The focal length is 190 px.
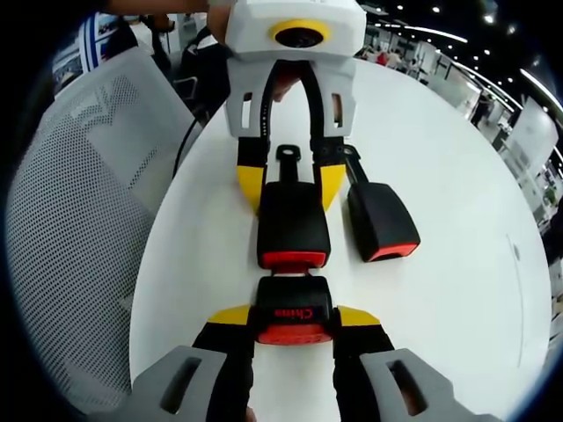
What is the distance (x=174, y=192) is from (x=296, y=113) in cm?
23.6

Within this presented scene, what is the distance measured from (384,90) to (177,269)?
2.336ft

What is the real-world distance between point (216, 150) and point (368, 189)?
19.4 cm

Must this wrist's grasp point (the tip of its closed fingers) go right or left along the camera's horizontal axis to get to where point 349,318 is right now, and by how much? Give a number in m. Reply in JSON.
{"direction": "right", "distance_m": 0.029}

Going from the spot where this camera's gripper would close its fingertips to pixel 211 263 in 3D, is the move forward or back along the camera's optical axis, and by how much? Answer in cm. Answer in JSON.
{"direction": "forward", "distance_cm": 2.4}

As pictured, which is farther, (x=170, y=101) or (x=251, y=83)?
(x=170, y=101)

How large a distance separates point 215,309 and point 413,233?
0.583 ft

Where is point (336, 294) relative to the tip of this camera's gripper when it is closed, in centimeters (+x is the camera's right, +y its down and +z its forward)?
(3.6, -0.1, 1.5)

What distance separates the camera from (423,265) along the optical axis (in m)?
0.15

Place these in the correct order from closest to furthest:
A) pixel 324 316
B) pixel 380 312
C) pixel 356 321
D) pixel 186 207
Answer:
1. pixel 356 321
2. pixel 324 316
3. pixel 380 312
4. pixel 186 207

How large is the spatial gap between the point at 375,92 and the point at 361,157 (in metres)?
0.39

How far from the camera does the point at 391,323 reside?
0.12 m

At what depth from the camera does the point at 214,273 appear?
145 millimetres

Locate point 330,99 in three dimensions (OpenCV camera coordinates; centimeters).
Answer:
(3.3, -9.2, 12.1)

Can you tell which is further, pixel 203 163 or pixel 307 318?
pixel 203 163

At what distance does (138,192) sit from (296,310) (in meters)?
0.23

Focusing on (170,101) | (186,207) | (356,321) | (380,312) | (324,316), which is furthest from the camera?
(170,101)

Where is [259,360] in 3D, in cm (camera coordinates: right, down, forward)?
(-2.1, 10.6, 11.0)

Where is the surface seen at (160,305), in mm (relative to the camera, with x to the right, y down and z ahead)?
(-112, 76, 124)

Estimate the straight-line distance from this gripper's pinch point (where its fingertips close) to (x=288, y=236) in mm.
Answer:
50

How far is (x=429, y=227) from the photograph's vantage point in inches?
7.02

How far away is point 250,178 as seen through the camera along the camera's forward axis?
149mm

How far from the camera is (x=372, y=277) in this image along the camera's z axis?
14.8 centimetres

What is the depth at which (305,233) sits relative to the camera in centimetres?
13.3

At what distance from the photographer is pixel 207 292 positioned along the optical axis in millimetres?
136

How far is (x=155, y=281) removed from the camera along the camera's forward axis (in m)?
0.14

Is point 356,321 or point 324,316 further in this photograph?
point 324,316
